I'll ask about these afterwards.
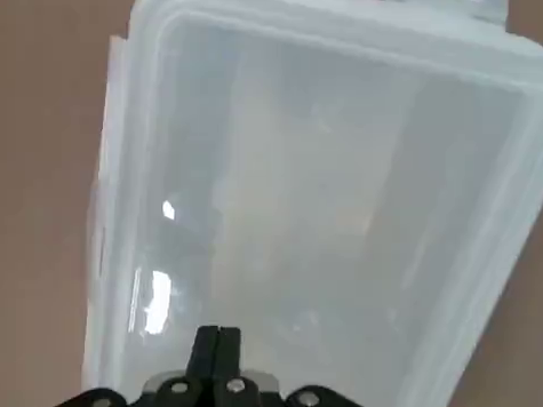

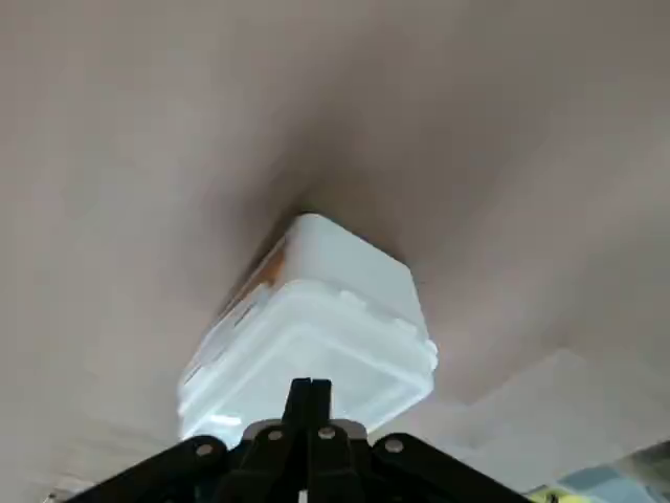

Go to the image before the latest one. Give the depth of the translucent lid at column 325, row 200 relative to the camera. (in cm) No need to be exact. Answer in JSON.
{"value_cm": 29}

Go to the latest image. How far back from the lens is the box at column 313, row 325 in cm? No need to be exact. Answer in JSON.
{"value_cm": 28}

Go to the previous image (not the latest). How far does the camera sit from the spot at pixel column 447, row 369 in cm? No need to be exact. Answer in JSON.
{"value_cm": 23}

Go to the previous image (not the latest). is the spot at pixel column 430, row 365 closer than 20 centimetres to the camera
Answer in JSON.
{"value": false}

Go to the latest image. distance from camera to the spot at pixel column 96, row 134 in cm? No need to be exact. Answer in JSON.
{"value_cm": 33}

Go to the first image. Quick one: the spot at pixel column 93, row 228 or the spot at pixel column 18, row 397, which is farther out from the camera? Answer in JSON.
{"value": "spot at pixel column 18, row 397"}

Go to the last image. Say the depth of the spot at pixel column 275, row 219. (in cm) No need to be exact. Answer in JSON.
{"value_cm": 38}

